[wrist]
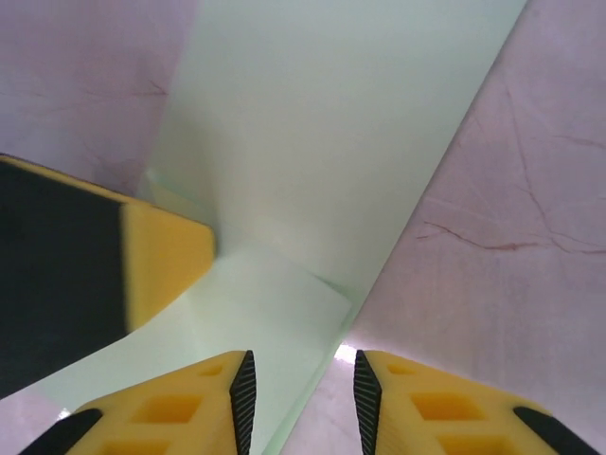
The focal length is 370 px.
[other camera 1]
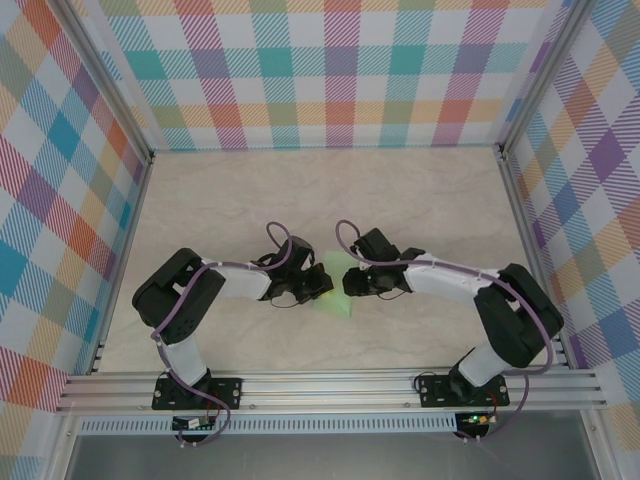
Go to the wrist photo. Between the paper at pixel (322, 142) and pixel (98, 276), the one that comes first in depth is pixel (98, 276).
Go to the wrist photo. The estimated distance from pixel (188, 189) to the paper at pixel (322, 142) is 5.3 centimetres.
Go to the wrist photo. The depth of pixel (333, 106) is 11.4 centimetres.
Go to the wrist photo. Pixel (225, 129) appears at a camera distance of 12.8 centimetres.
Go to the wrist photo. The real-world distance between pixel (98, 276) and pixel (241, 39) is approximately 8.6 centimetres.
